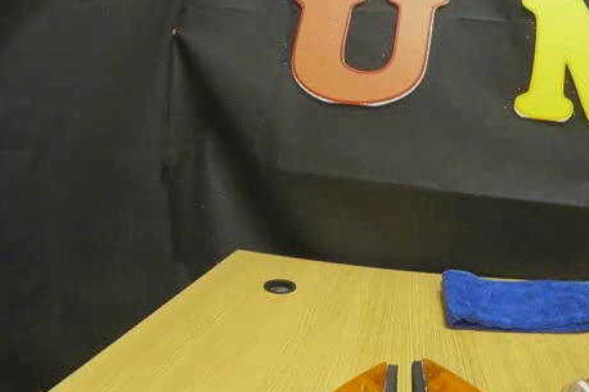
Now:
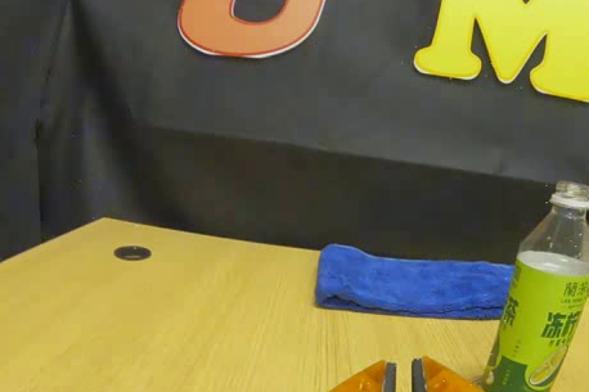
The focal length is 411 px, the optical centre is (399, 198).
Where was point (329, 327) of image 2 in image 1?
[461, 346]
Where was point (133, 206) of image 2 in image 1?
[261, 238]
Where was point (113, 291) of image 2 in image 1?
[268, 321]
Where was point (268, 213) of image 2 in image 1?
[392, 243]
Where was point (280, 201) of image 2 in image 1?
[404, 232]
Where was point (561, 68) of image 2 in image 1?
out of view
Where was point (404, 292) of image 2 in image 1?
[517, 313]
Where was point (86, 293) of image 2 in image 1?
[256, 327]
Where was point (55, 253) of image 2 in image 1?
[208, 289]
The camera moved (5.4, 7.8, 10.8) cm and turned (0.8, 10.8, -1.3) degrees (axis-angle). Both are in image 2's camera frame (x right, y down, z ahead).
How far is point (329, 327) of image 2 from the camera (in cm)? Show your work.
In image 1: (461, 346)
Lens distortion: too large to triangulate
Estimated depth ≈ 40.1 cm
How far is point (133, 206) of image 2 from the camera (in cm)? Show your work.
In image 1: (261, 238)
Lens distortion: too large to triangulate
Estimated depth ≈ 63.1 cm
